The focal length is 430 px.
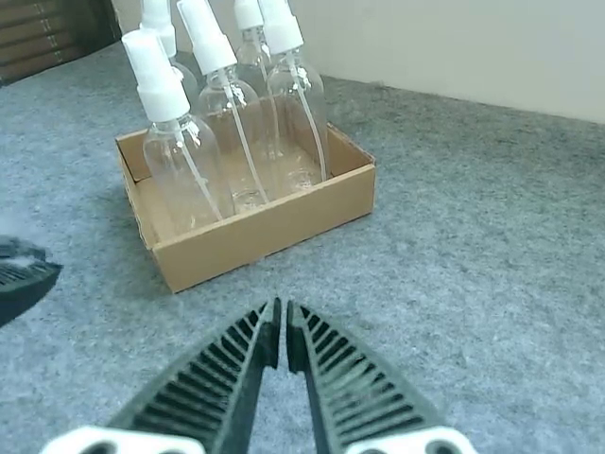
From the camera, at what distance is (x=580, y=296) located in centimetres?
24.3

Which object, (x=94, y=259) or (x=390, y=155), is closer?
(x=94, y=259)

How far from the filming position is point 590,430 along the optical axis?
188 mm

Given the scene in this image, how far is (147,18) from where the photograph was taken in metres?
0.270

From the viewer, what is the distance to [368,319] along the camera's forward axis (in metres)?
0.242

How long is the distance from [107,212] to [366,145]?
0.224 metres

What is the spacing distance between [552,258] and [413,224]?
8.8 cm

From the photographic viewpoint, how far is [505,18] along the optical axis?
37.5 cm

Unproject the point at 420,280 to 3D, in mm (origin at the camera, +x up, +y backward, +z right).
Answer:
(-32, -261, 66)

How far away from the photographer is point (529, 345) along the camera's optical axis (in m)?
0.222

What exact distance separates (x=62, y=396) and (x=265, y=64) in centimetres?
24.7

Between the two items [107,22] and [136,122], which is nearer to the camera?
[136,122]

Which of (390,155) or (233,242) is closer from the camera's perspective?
(233,242)

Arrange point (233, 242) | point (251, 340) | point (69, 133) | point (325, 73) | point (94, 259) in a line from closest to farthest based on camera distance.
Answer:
1. point (251, 340)
2. point (233, 242)
3. point (94, 259)
4. point (69, 133)
5. point (325, 73)

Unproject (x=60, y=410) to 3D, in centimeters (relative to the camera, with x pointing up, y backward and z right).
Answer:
(-9.2, -21.4, -12.6)

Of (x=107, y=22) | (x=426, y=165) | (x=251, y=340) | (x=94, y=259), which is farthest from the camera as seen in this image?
(x=107, y=22)

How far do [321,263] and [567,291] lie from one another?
0.145 metres

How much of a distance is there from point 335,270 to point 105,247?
16.6 centimetres

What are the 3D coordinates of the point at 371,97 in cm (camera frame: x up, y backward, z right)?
(13.7, -45.3, 6.3)

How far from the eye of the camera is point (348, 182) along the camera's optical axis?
0.278 metres

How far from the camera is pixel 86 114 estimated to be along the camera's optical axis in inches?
18.77

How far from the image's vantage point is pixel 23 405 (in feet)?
0.712

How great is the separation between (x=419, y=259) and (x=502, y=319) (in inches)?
2.38
